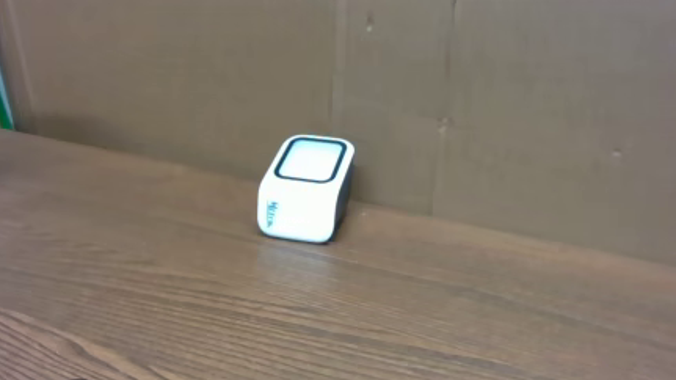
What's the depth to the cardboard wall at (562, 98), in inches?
21.4
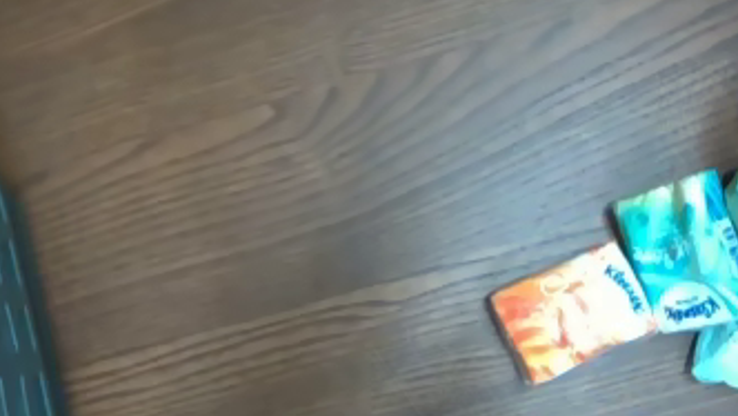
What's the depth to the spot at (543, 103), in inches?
16.7
